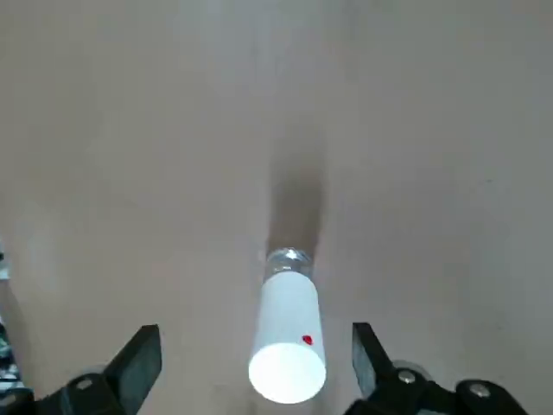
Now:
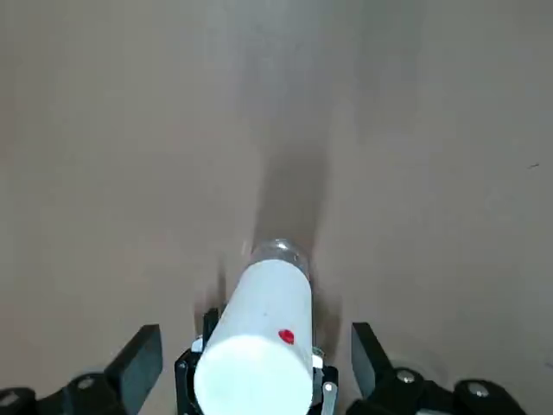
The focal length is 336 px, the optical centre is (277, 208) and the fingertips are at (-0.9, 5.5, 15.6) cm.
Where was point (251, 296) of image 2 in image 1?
[279, 308]
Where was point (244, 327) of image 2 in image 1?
[276, 336]
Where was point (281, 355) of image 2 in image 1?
[305, 355]
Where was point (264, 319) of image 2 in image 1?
[290, 327]
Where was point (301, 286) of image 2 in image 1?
[311, 292]
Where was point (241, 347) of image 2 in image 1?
[277, 353]
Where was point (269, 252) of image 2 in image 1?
[282, 262]
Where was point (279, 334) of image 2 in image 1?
[302, 339]
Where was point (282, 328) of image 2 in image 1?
[304, 334]
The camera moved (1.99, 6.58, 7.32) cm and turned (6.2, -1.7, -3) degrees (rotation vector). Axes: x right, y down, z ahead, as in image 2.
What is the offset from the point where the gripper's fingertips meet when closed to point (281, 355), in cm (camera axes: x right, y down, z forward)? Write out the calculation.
Same point in image 1: (305, 355)
Lens distortion: small
Corrected for the turn = (305, 355) rotated by (-6.2, 1.7, 3) degrees = (308, 403)
Parallax in y = 403 − 355 = 48 px
Pixels from centre = 403 − 208 = 195 px
Depth = (focal length × move down − pixels from centre × move ahead) / parallax = (336 × 6.58 − 195 × 7.32) / 48 = (2210.88 − 1427.4) / 48 = 783.48 / 48 = 16.3 cm
Right of the camera = (x − centre x) × depth / focal length = (281 − 277) × 16.3 / 336 = 0.2 cm
Down from the camera = (y − centre y) × depth / focal length = (355 − 208) × 16.3 / 336 = 7.1 cm
From the fingertips = (right, down, depth) − fingertips = (0.2, 7.1, 16.3) − (-0.9, 5.5, 15.6) = (1.1, 1.6, 0.7) cm
Would the fingertips close on that exact spot? maybe
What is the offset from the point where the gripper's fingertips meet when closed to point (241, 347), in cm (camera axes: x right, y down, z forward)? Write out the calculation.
Same point in image 1: (277, 353)
Lens distortion: small
Corrected for the turn = (277, 353) rotated by (-6.2, 1.7, 3) degrees = (278, 398)
Parallax in y = 398 − 347 = 51 px
Pixels from centre = 398 − 208 = 190 px
Depth = (focal length × move down − pixels from centre × move ahead) / parallax = (336 × 6.58 − 190 × 7.32) / 51 = (2210.88 − 1390.8) / 51 = 820.08 / 51 = 16.1 cm
Right of the camera = (x − centre x) × depth / focal length = (241 − 277) × 16.1 / 336 = -1.7 cm
Down from the camera = (y − centre y) × depth / focal length = (347 − 208) × 16.1 / 336 = 6.7 cm
From the fingertips = (right, down, depth) − fingertips = (-1.7, 6.7, 16.1) − (-0.9, 5.5, 15.6) = (-0.8, 1.2, 0.5) cm
Would the fingertips close on that exact spot? maybe
